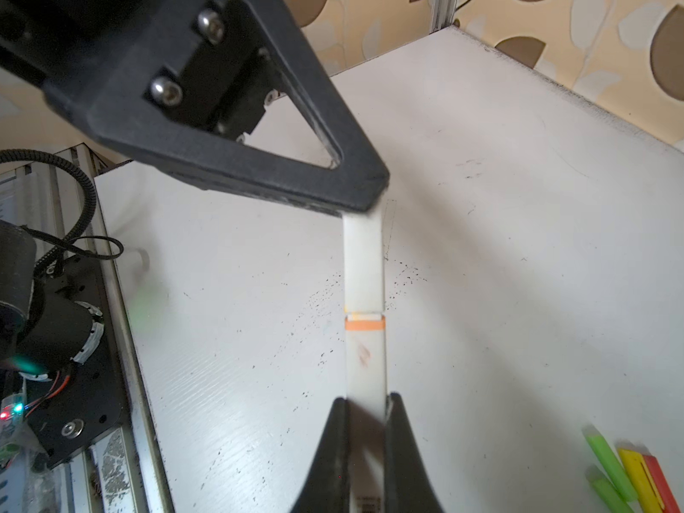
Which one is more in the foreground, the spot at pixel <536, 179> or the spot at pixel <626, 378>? the spot at pixel <626, 378>
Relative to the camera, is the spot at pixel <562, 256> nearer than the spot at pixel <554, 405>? No.
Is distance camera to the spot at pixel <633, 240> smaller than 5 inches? No.
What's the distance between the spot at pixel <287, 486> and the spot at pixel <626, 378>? 12.3 inches
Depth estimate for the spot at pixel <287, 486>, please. About 9.5 inches.
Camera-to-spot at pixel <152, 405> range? 11.1 inches, roughly.
